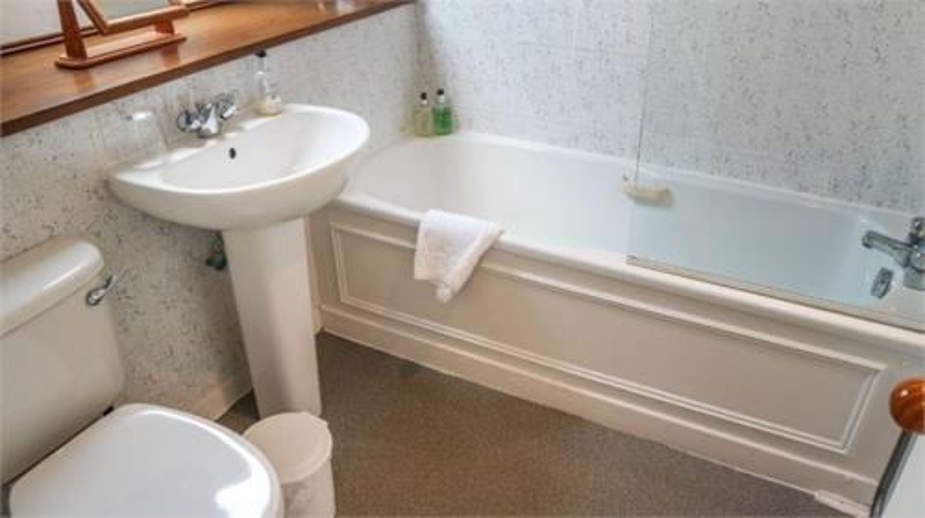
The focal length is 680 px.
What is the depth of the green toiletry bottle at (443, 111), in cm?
252.0
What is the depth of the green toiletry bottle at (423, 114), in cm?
253.7
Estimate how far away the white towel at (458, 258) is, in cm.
187.8
